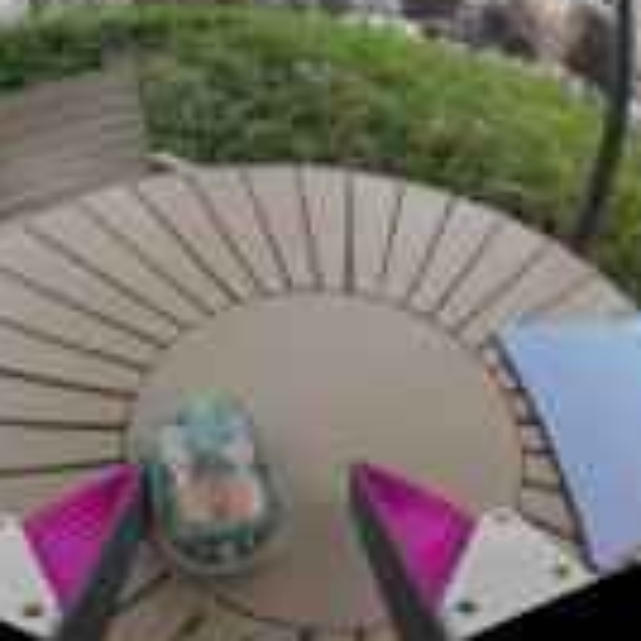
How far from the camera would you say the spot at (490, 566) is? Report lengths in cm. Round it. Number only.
8

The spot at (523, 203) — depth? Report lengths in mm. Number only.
1360

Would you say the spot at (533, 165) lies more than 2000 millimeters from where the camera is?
no

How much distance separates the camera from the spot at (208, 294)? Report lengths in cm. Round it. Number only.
32

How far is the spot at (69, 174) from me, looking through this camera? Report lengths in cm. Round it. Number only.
75

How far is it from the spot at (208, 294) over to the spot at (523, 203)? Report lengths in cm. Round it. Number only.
140

